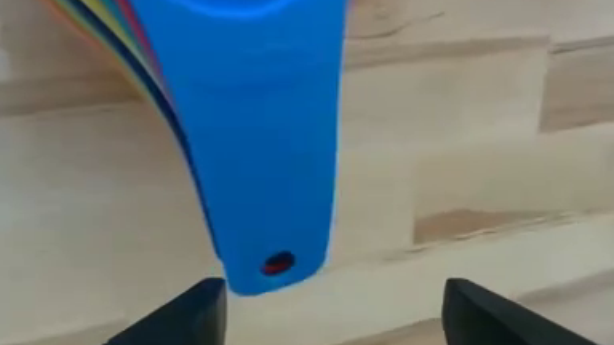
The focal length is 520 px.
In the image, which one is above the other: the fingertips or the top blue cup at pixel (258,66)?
The top blue cup at pixel (258,66)

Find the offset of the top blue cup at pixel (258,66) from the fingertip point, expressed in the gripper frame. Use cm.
Left: 1.8 cm / up: 4.7 cm / forward: 1.7 cm

